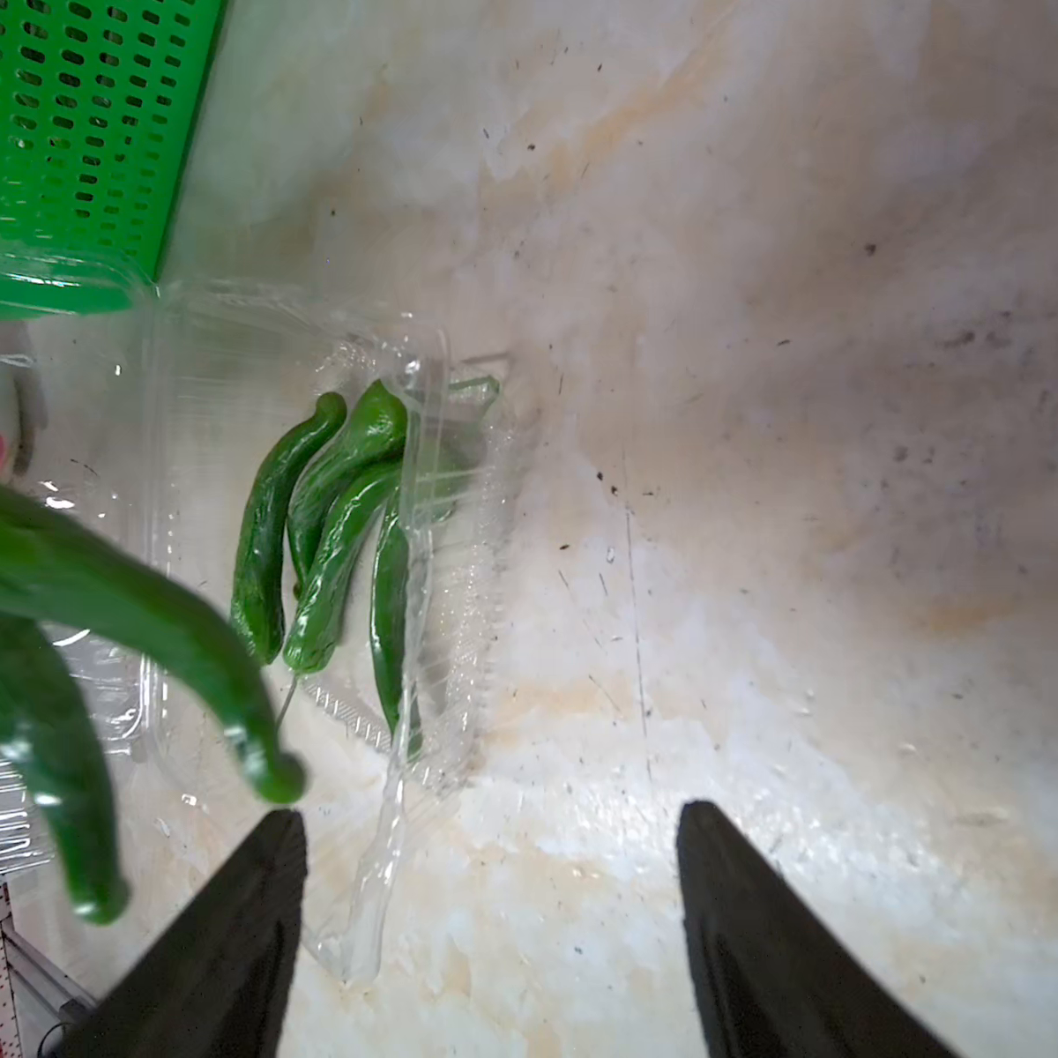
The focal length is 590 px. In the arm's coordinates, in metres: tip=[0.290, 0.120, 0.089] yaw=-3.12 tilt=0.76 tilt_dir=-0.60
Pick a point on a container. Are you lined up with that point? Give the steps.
Container: at (457, 514)
Where the gripper would land if lowered straight down: (671, 709)
Offset right in the picture ~ -0.071 m
Offset up in the picture ~ 0.048 m
Picture right, in the arm's axes = (cos(yaw), sin(yaw)) = (cos(-3.12), sin(-3.12)) = (-1.000, -0.022)
Picture up, in the arm's axes = (-sin(yaw), cos(yaw)) = (0.022, -1.000)
Move = offset right * picture right + offset up * picture up = -0.071 * (-1.000, -0.022) + 0.048 * (0.022, -1.000) = (0.072, -0.046) m
Target = tip + move = (0.290, 0.120) + (0.072, -0.046) = (0.362, 0.074) m
Length of the move = sqrt(0.072**2 + (-0.046)**2) = 0.085 m
Lined up (within 0.02 m)? 0.085 >= 0.02, so no
